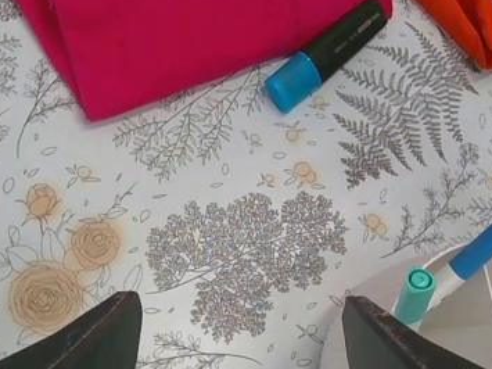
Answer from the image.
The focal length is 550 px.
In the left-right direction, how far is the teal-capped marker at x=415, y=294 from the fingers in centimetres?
6.8 right

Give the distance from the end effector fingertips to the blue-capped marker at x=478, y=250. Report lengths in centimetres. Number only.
16.2

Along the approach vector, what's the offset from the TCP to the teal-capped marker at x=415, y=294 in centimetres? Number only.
3.9

